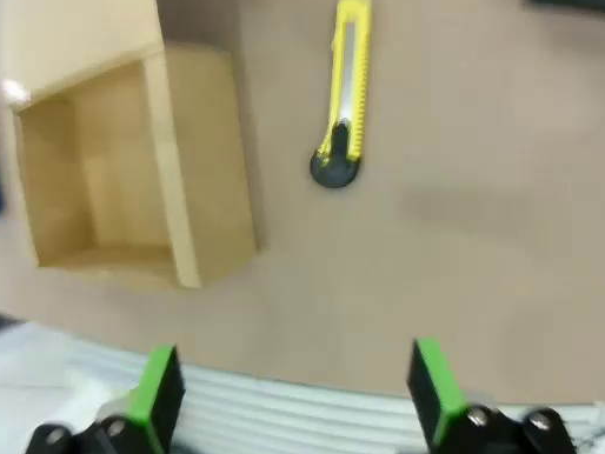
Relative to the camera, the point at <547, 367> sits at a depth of 29.0 centimeters.
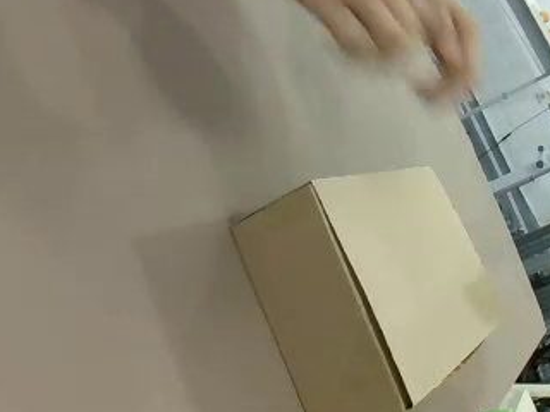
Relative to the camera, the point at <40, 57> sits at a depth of 40.7 centimeters.
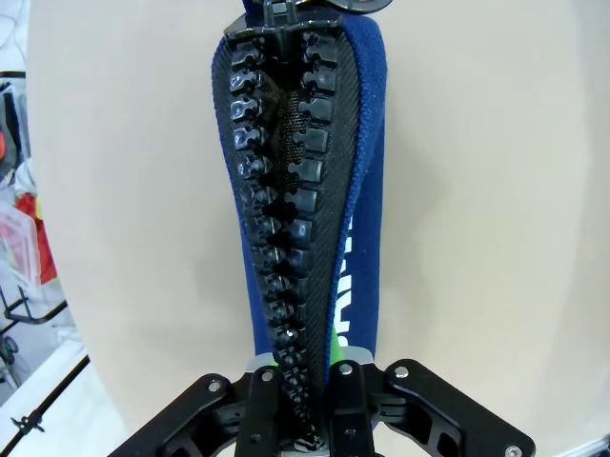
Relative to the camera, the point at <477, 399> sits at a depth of 23.2 centimeters.
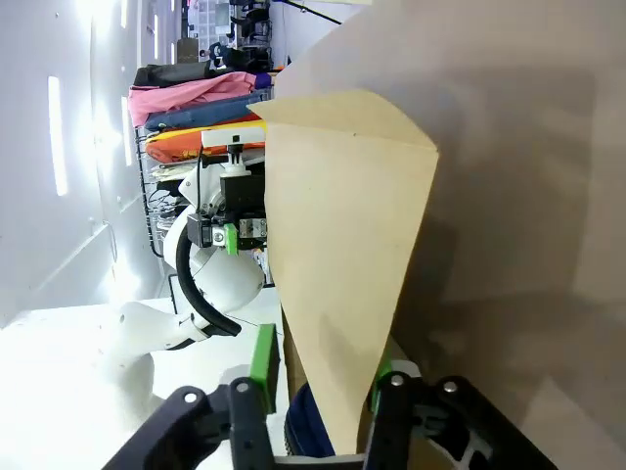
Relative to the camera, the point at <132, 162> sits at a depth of 487.9 centimeters.
